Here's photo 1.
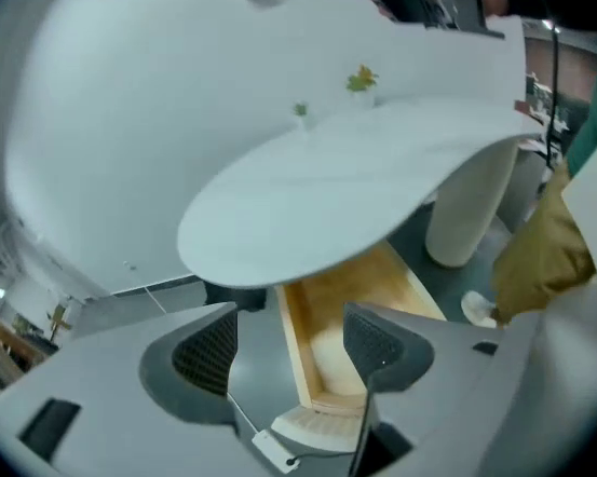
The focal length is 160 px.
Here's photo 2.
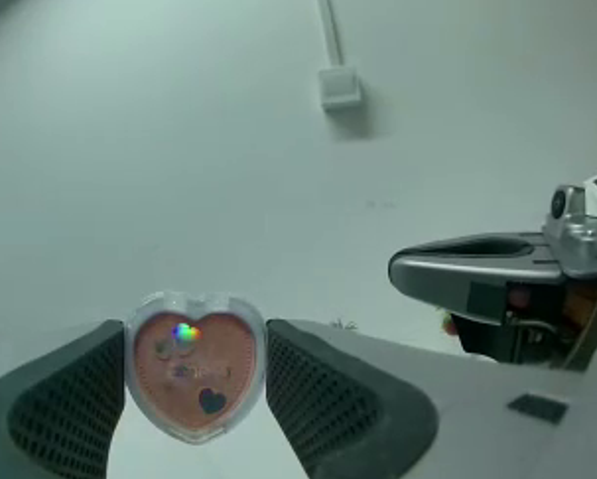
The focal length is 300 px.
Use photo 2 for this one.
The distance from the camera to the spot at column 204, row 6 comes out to 0.652 m.
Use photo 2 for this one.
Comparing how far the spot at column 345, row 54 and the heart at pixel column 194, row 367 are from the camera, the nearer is the heart at pixel column 194, row 367.
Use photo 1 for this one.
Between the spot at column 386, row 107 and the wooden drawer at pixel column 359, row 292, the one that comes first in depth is the wooden drawer at pixel column 359, row 292.
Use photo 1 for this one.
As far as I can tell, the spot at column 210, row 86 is 0.405 m from the camera.
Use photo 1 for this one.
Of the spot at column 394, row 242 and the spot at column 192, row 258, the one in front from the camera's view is the spot at column 192, row 258.
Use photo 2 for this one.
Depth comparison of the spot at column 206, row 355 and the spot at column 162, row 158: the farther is the spot at column 162, row 158.
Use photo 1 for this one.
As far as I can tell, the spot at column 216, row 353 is 0.065 m from the camera.
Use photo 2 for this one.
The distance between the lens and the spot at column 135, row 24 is 0.678 m.
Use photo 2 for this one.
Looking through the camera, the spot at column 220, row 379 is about 0.099 m away.
